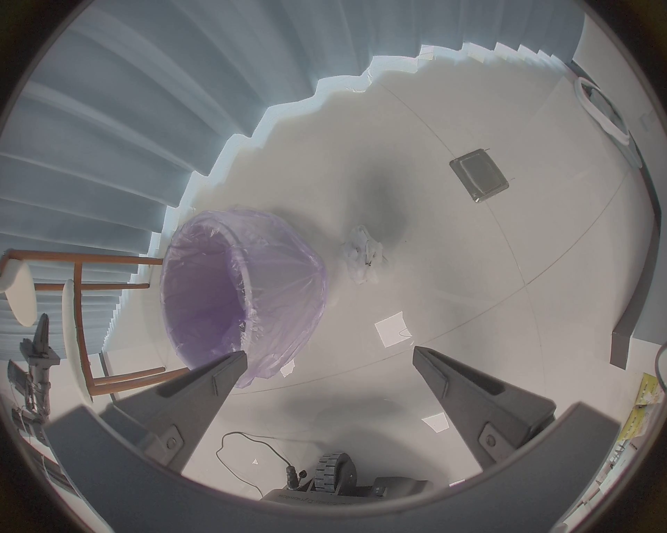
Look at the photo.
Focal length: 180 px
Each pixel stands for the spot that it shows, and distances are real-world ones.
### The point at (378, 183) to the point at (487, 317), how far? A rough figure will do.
about 380 millimeters

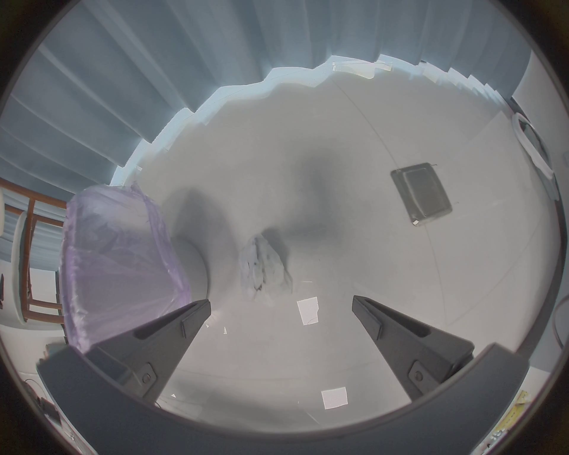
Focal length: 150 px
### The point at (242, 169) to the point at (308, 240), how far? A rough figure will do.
about 211 millimeters

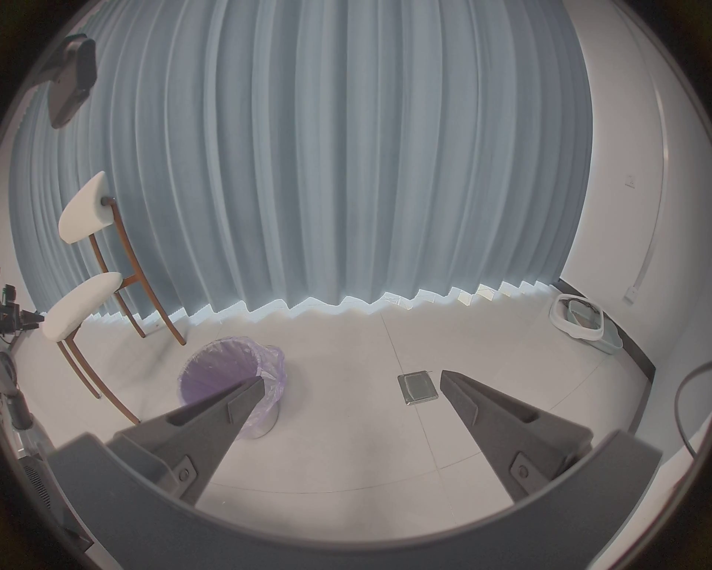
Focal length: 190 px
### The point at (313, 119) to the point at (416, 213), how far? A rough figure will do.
about 531 millimeters

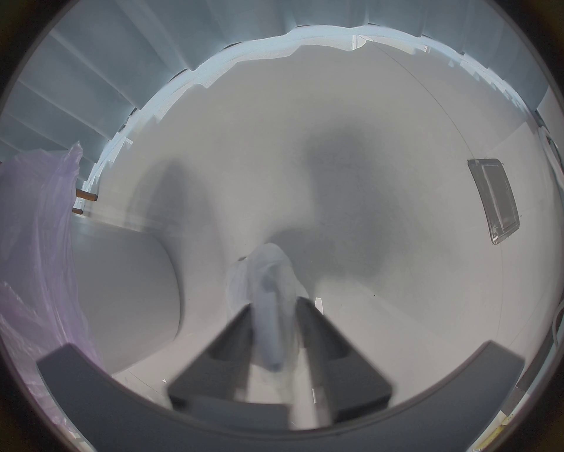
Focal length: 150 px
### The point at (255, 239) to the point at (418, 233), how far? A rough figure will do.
about 168 millimeters

